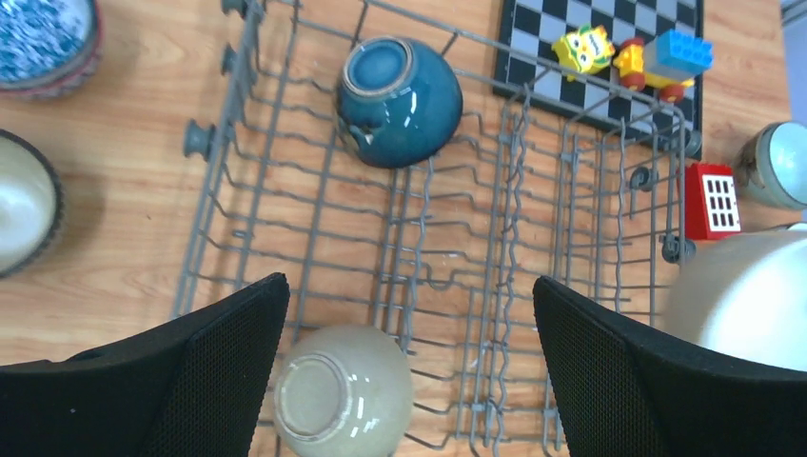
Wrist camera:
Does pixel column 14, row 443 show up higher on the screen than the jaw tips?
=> no
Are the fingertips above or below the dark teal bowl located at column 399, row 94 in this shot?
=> below
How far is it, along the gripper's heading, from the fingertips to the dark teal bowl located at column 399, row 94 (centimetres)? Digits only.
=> 21.3
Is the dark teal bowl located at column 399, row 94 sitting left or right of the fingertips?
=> left
